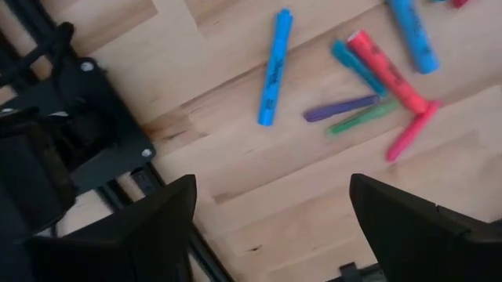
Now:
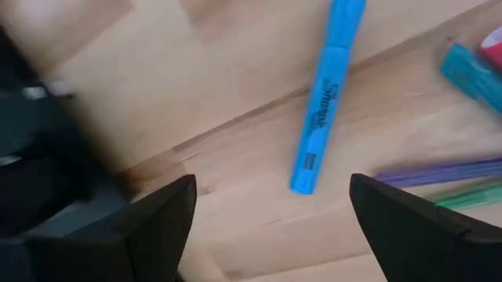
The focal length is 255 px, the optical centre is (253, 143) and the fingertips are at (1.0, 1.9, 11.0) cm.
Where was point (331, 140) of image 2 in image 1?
[280, 92]
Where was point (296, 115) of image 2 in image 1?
[259, 79]
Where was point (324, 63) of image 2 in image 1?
[275, 48]
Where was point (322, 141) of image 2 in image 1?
[276, 92]
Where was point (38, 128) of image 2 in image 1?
[84, 93]
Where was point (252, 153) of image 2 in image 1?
[234, 104]
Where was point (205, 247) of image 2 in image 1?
[202, 178]
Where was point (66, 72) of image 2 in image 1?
[103, 54]
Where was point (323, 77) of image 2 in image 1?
[274, 56]
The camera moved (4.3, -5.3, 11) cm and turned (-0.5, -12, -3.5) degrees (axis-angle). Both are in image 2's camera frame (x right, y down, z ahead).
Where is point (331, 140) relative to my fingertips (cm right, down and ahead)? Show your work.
Match in image 1: (280, 92)
Lens distortion: small
With the camera's turn undone = (280, 92) rotated by (0.5, 12, 3.5) degrees = (340, 91)
Disparity in y = 91 − 140 = -49 px
Pixels from centre = 91 − 143 = -52 px
Depth = (focal length × move down − pixels from centre × move ahead) ÷ disparity = (255 × (-5.3) − (-52) × 11) ÷ (-49) = (-1351.5 − (-572)) ÷ (-49) = -779.5 ÷ (-49) = 15.9 cm
Right of the camera = (x − centre x) × depth ÷ focal length = (331 − 253) × 15.9 ÷ 255 = 4.9 cm
Down from the camera = (y − centre y) × depth ÷ focal length = (140 − 143) × 15.9 ÷ 255 = -0.2 cm
Offset = (right, down, depth) − fingertips = (4.9, -0.2, 15.9) − (1.0, 1.9, 11.0) = (3.9, -2.1, 4.9) cm
Would closing now pinch that exact spot? no
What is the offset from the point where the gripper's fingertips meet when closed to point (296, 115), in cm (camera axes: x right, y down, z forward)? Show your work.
Match in image 1: (259, 79)
Lens distortion: small
With the camera's turn undone = (259, 79) rotated by (0.5, 12, 3.5) degrees = (318, 77)
Disparity in y = 77 − 115 = -38 px
Pixels from centre = 77 − 143 = -66 px
Depth = (focal length × move down − pixels from centre × move ahead) ÷ disparity = (255 × (-5.3) − (-66) × 11) ÷ (-38) = (-1351.5 − (-726)) ÷ (-38) = -625.5 ÷ (-38) = 16.5 cm
Right of the camera = (x − centre x) × depth ÷ focal length = (296 − 253) × 16.5 ÷ 255 = 2.8 cm
Down from the camera = (y − centre y) × depth ÷ focal length = (115 − 143) × 16.5 ÷ 255 = -1.8 cm
Offset = (right, down, depth) − fingertips = (2.8, -1.8, 16.5) − (1.0, 1.9, 11.0) = (1.8, -3.7, 5.5) cm
Would closing now pinch that exact spot? no
